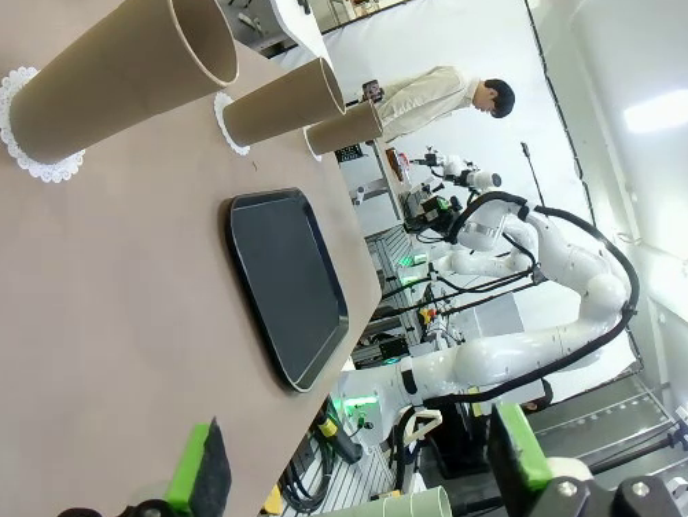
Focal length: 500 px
Does the camera see the surface at (613, 156) at a greater distance than the surface at (153, 95)? (yes/no) Answer: Yes
Which one is more in the foreground, the surface at (85, 62) or the surface at (658, 204)? Answer in a sentence. Answer: Between the surface at (85, 62) and the surface at (658, 204), the one closer to the camera is the surface at (85, 62).
What distance separates the surface at (346, 323) from the camera? Answer in a sentence. Answer: The estimated depth of the surface at (346, 323) from the camera is 87.0cm.
Please report the distance between the lens and the surface at (367, 198). Answer in a sentence. Answer: The distance between the camera and the surface at (367, 198) comes out to 322.5cm.
What is the depth value of the surface at (51, 124)? Answer in a sentence. Answer: Looking through the camera, the surface at (51, 124) is about 28.4cm away.
